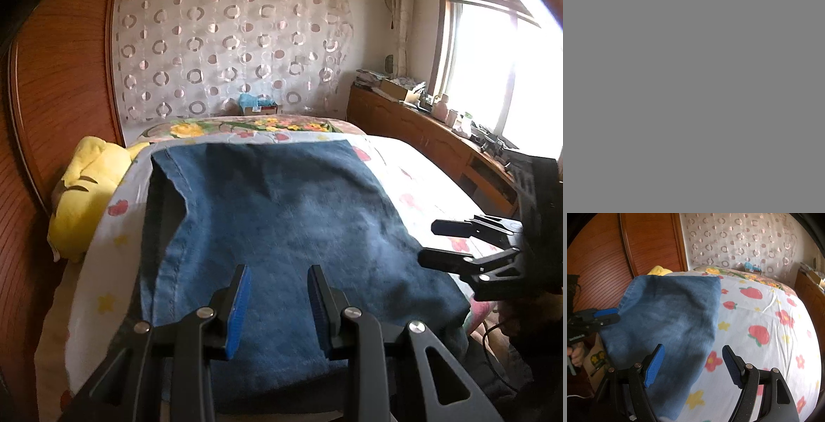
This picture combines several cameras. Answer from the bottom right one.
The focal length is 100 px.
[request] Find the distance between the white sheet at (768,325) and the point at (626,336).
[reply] The distance is about 283 mm.
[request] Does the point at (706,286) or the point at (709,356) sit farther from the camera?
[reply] the point at (706,286)
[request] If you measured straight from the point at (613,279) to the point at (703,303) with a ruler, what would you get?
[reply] My estimate is 821 mm.
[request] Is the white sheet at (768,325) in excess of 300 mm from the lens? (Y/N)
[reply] N.
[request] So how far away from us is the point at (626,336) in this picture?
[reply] About 153 mm from the camera.
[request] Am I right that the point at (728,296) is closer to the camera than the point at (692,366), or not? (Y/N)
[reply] N.
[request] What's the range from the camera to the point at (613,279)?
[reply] About 553 mm from the camera.
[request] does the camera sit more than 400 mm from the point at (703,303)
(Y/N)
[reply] N.
